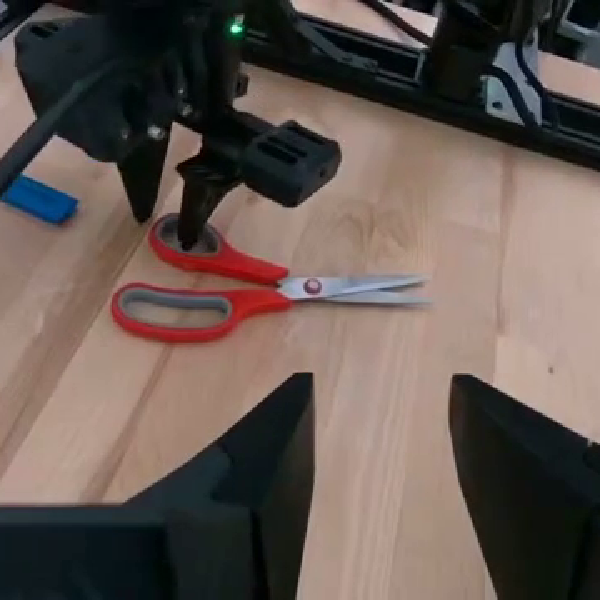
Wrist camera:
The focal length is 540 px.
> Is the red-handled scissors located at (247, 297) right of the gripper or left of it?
Left.
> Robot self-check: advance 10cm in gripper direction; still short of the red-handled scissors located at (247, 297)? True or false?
True.
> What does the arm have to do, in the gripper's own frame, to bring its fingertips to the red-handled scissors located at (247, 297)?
5.9cm left, 5.4cm down, 20.4cm forward.
